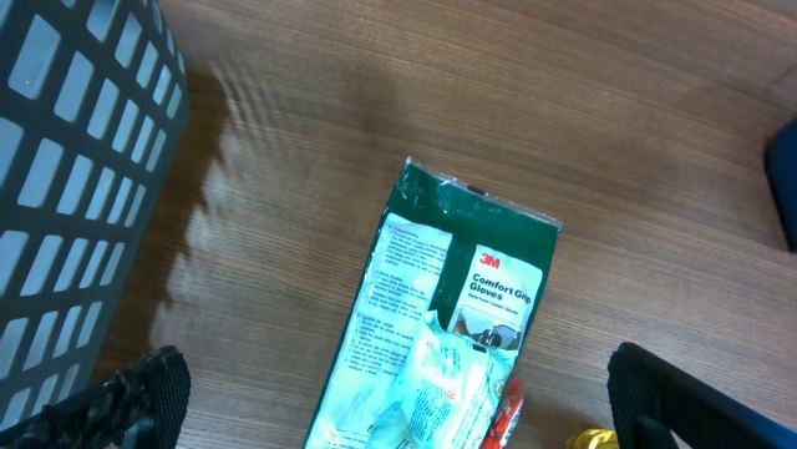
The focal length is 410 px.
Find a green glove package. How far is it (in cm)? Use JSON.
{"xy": [463, 245], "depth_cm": 30.5}
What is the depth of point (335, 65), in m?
0.325
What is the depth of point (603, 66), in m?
0.358
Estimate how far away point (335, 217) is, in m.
0.310
